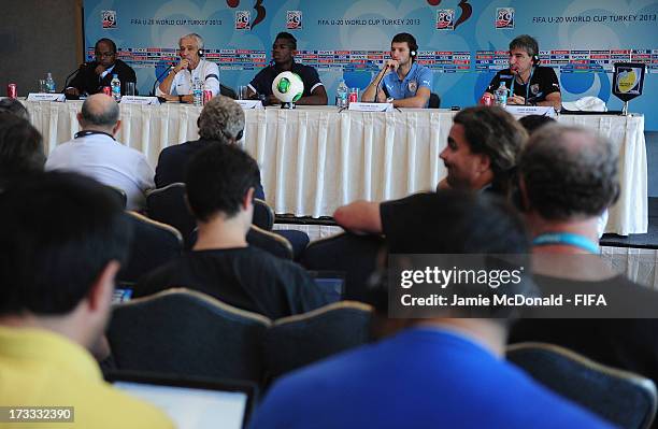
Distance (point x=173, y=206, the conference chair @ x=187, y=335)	1.4 m
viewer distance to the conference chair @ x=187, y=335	3.2 m
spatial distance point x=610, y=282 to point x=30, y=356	1.5 m
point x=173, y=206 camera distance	4.6 m
